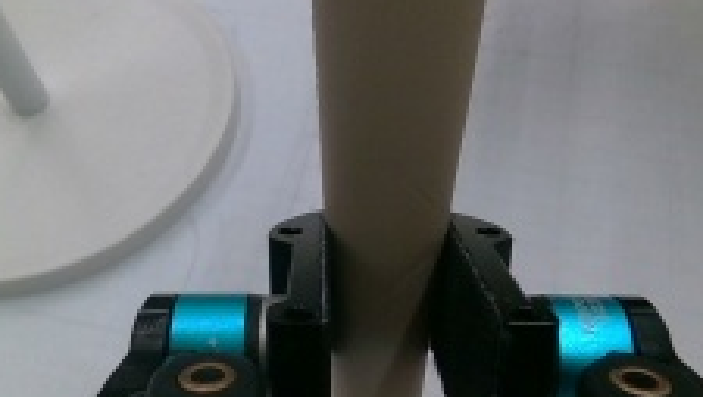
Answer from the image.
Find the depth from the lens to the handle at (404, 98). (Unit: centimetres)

7.8 cm

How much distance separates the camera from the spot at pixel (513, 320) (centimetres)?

7.3 cm

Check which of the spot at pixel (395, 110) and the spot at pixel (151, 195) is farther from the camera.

the spot at pixel (151, 195)

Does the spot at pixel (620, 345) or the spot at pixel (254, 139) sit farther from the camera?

the spot at pixel (254, 139)

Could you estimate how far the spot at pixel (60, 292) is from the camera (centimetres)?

28.7 cm

